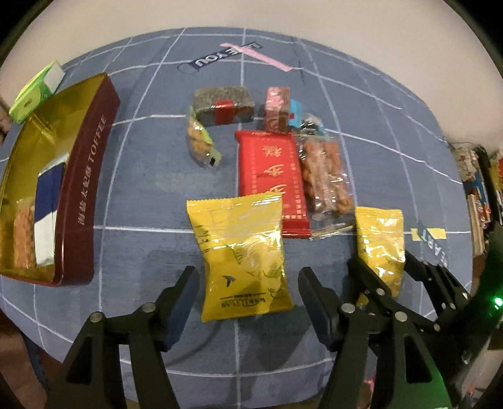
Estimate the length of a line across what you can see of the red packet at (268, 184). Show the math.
Real span ≈ 5.7 cm
Endpoints: (238, 189), (301, 179)
Span in the image = √((301 − 238)² + (189 − 179)²) = 64 px
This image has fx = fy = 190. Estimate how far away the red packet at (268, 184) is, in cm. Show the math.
Depth = focal length × real span / span in the image = 190 × 5.7 / 64 = 16.9 cm
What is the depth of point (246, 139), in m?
0.174
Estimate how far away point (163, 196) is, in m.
0.161
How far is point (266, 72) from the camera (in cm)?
22.2
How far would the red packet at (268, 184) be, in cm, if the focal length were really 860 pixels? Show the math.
Depth = focal length × real span / span in the image = 860 × 5.7 / 64 = 76.6 cm
